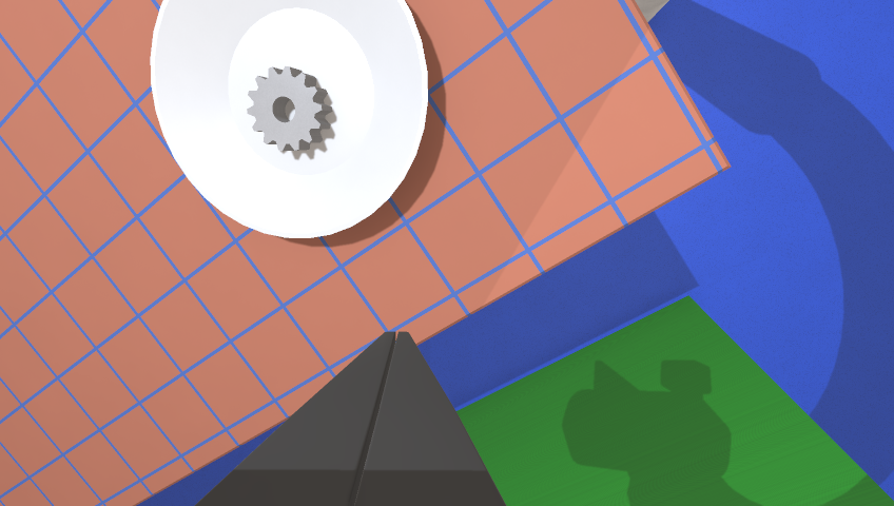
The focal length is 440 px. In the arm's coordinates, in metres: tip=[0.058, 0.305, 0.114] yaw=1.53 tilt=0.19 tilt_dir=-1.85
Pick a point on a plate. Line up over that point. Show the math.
Plate: at (318, 44)
Where the gripper would land: (460, 244)
Gap right in the image ≈ -0.084 m
Gap up in the image ≈ 0.116 m
Image right, in the arm's axes = (cos(yaw), sin(yaw)) = (cos(1.53), sin(1.53)) = (0.041, 0.999)
Image up, in the arm's axes = (-sin(yaw), cos(yaw)) = (-0.999, 0.041)
Move = gap right · image right + gap up · image up = -0.084 · (0.041, 0.999) + 0.116 · (-0.999, 0.041) = (-0.119, -0.079) m
Goal = tip + move = (0.058, 0.305) + (-0.119, -0.079) = (-0.061, 0.226) m
Distance to move = √((-0.119)² + (-0.079)²) = 0.143 m
Already lined up (within 0.02 m)? 0.143 ≥ 0.02, so no
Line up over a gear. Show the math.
Gear: at (275, 106)
Where the gripper would land: (460, 244)
Gap right in the image ≈ -0.108 m
Gap up in the image ≈ 0.081 m
Image right, in the arm's axes = (cos(yaw), sin(yaw)) = (cos(1.53), sin(1.53)) = (0.041, 0.999)
Image up, in the arm's axes = (-sin(yaw), cos(yaw)) = (-0.999, 0.041)
Move = gap right · image right + gap up · image up = -0.108 · (0.041, 0.999) + 0.081 · (-0.999, 0.041) = (-0.085, -0.105) m
Goal = tip + move = (0.058, 0.305) + (-0.085, -0.105) = (-0.027, 0.200) m
Distance to move = √((-0.085)² + (-0.105)²) = 0.135 m
Already lined up (within 0.02 m)? 0.135 ≥ 0.02, so no
